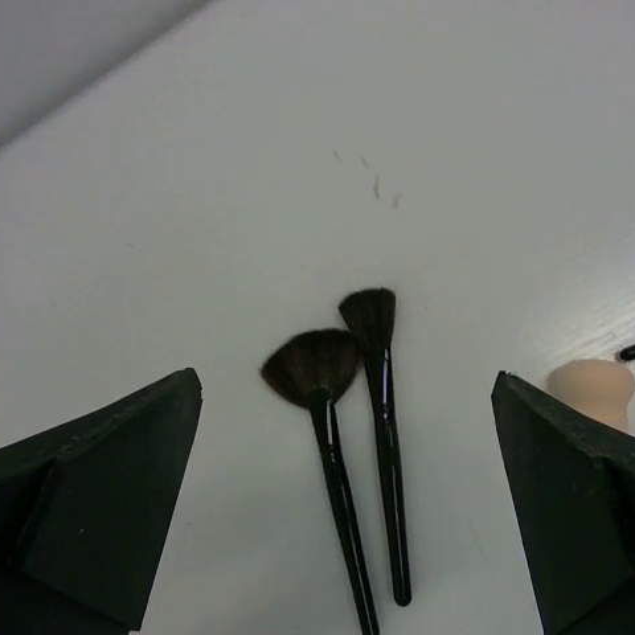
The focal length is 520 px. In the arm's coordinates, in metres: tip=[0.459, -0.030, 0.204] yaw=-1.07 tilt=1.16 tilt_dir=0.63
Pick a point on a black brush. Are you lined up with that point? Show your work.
Black brush: at (312, 369)
Where the gripper would land if it went straight down: (439, 424)
Error right in the picture ≈ -0.080 m
Error up in the picture ≈ 0.036 m
Picture right, in the arm's axes = (cos(yaw), sin(yaw)) = (cos(-1.07), sin(-1.07)) = (0.480, -0.877)
Picture up, in the arm's axes = (-sin(yaw), cos(yaw)) = (0.877, 0.480)
Move = error right × picture right + error up × picture up = -0.080 × (0.480, -0.877) + 0.036 × (0.877, 0.480) = (-0.007, 0.087) m
New position = tip + move = (0.459, -0.030) + (-0.007, 0.087) = (0.452, 0.057) m
Length of the move = √((-0.007)² + 0.087²) = 0.087 m
Lined up (within 0.02 m)? 0.087 ≥ 0.02, so no
